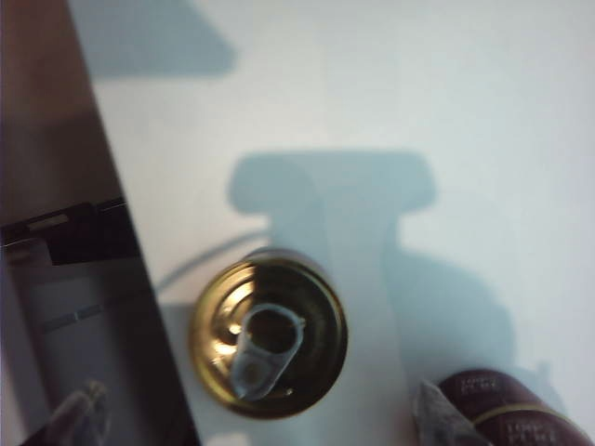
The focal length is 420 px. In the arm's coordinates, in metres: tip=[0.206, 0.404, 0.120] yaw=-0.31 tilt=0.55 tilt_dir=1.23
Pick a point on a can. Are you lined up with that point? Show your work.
Can: pixel (270, 327)
Going straight down, the gripper lands at: (276, 332)
Error right in the image ≈ -0.002 m
Error up in the image ≈ 0.002 m
Image right, in the arm's axes = (cos(yaw), sin(yaw)) = (cos(-0.31), sin(-0.31)) = (0.952, -0.305)
Image up, in the arm's axes = (-sin(yaw), cos(yaw)) = (0.305, 0.952)
Move = error right × image right + error up × image up = -0.002 × (0.952, -0.305) + 0.002 × (0.305, 0.952) = (-0.001, 0.003) m
Goal = tip + move = (0.206, 0.404) + (-0.001, 0.003) = (0.205, 0.407) m
Length of the move = √((-0.001)² + 0.003²) = 0.003 m
Lined up (within 0.02 m)? 0.003 < 0.02, so yes
